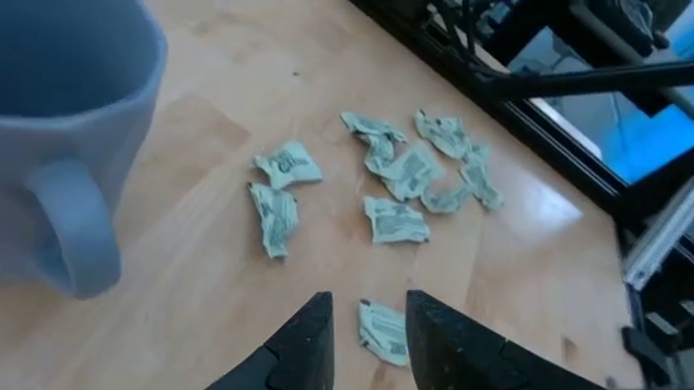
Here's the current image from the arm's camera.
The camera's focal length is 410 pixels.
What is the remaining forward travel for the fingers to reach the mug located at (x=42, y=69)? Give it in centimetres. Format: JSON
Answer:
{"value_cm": 6.9}
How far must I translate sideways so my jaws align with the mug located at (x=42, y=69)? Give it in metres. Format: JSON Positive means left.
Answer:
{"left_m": 0.119}
